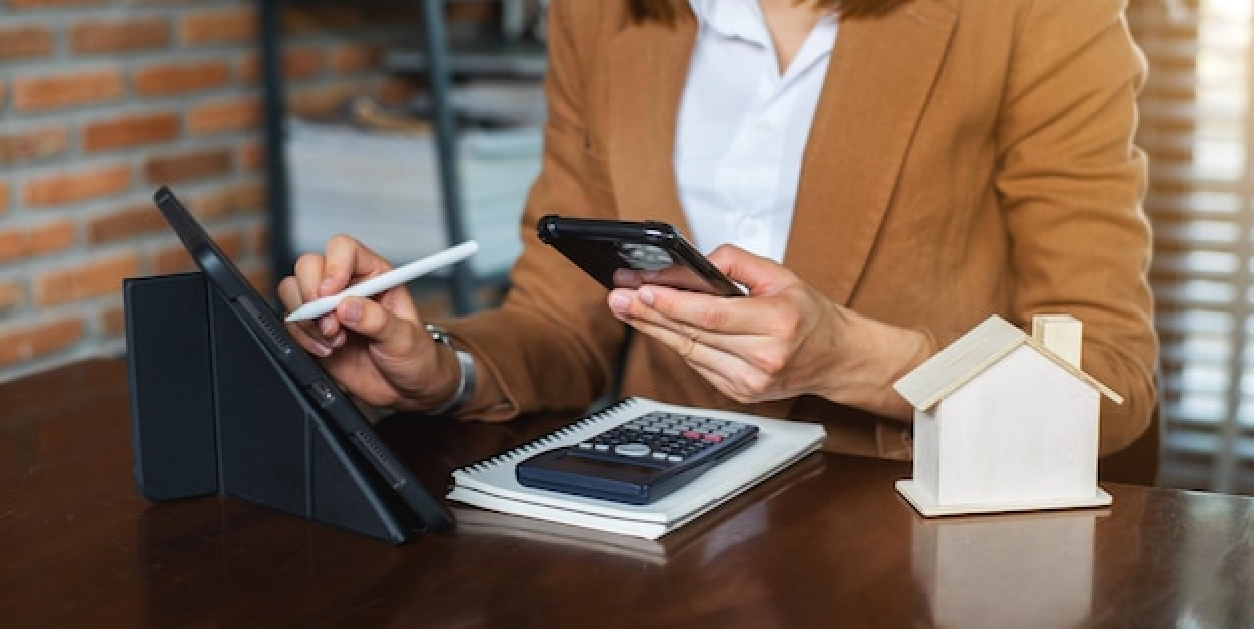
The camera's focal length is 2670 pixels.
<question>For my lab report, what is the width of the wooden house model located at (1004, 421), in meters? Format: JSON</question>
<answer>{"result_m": 0.100}</answer>
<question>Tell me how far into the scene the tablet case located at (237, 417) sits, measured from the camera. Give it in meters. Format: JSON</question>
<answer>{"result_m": 1.166}</answer>
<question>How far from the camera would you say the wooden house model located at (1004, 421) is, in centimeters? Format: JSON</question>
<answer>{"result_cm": 111.9}</answer>
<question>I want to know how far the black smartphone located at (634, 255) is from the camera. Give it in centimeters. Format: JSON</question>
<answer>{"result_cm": 112.5}</answer>
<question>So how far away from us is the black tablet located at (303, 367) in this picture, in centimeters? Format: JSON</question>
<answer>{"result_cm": 112.1}</answer>
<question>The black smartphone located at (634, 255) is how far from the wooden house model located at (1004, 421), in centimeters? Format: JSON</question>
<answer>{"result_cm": 17.1}</answer>
